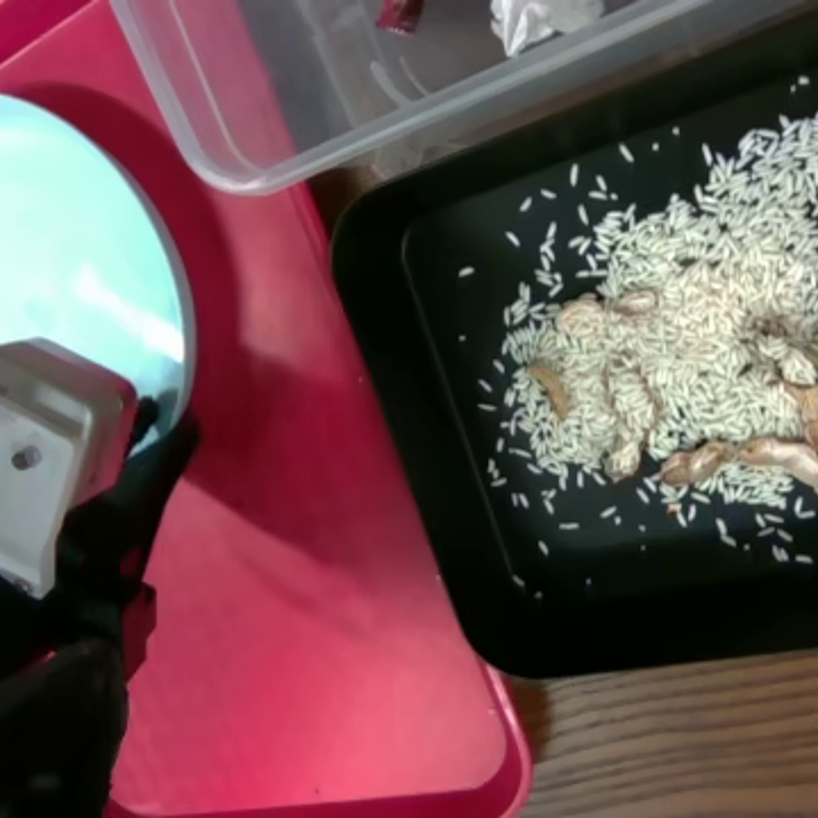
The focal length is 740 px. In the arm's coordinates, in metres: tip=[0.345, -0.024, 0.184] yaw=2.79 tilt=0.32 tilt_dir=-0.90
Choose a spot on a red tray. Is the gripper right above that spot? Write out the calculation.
Red tray: at (319, 703)
Spot straight below the gripper: (619, 372)
Gap right in the image ≈ -0.137 m
Gap up in the image ≈ -0.177 m
Image right, in the arm's axes = (cos(yaw), sin(yaw)) = (cos(2.79), sin(2.79)) = (-0.939, 0.344)
Image up, in the arm's axes = (-sin(yaw), cos(yaw)) = (-0.344, -0.939)
Move = gap right × image right + gap up × image up = -0.137 × (-0.939, 0.344) + (-0.177) × (-0.344, -0.939) = (0.190, 0.119) m
Goal = tip + move = (0.345, -0.024) + (0.190, 0.119) = (0.535, 0.095) m
Length of the move = √(0.190² + 0.119²) = 0.224 m
Lined up (within 0.02 m)? 0.224 ≥ 0.02, so no
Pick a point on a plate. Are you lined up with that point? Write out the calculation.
Plate: at (12, 239)
Spot straight below the gripper: (619, 372)
Gap right in the image ≈ -0.275 m
Gap up in the image ≈ 0.044 m
Image right, in the arm's axes = (cos(yaw), sin(yaw)) = (cos(2.79), sin(2.79)) = (-0.939, 0.344)
Image up, in the arm's axes = (-sin(yaw), cos(yaw)) = (-0.344, -0.939)
Move = gap right × image right + gap up × image up = -0.275 × (-0.939, 0.344) + 0.044 × (-0.344, -0.939) = (0.243, -0.136) m
Goal = tip + move = (0.345, -0.024) + (0.243, -0.136) = (0.588, -0.160) m
Length of the move = √(0.243² + (-0.136)²) = 0.278 m
Lined up (within 0.02 m)? 0.278 ≥ 0.02, so no
